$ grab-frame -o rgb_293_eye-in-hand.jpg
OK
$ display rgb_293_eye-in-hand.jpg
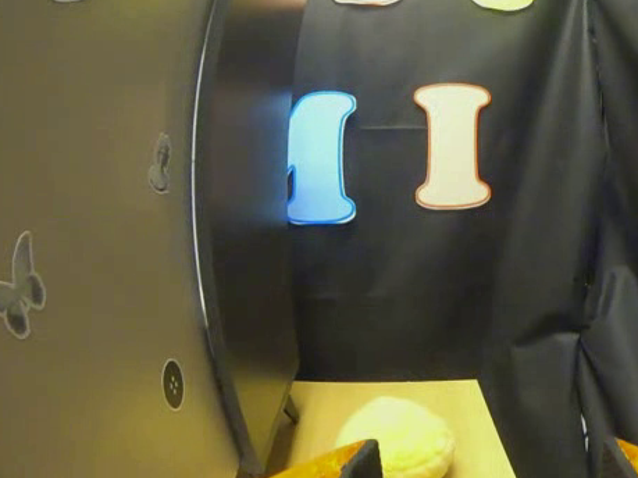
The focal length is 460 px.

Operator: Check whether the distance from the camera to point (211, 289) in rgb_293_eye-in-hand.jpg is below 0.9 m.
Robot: yes
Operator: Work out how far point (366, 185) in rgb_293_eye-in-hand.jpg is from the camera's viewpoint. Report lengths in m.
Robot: 0.903
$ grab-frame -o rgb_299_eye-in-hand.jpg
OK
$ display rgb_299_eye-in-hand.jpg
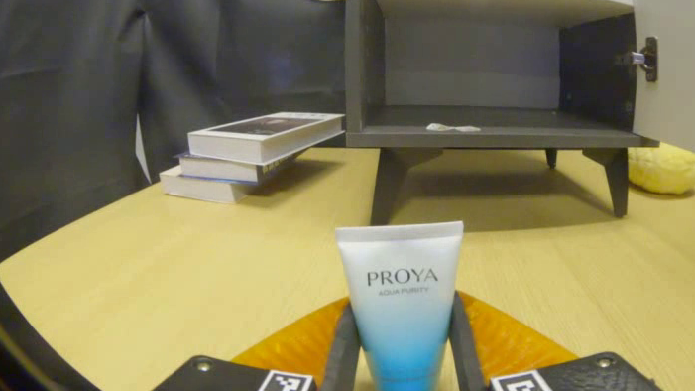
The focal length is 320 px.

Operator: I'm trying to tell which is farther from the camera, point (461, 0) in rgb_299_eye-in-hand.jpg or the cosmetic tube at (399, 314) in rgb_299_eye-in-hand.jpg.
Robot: point (461, 0) in rgb_299_eye-in-hand.jpg
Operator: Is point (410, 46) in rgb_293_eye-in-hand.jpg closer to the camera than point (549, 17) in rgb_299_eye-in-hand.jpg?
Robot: no
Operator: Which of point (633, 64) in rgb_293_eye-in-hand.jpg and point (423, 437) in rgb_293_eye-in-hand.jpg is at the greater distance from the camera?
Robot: point (633, 64) in rgb_293_eye-in-hand.jpg
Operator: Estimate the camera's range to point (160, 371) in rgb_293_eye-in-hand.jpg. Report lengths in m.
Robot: 0.315
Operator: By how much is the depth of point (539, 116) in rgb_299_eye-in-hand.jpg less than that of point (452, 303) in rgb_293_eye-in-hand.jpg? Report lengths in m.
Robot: 0.494
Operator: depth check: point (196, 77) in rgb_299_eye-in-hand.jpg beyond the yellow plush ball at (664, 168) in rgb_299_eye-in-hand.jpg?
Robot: yes
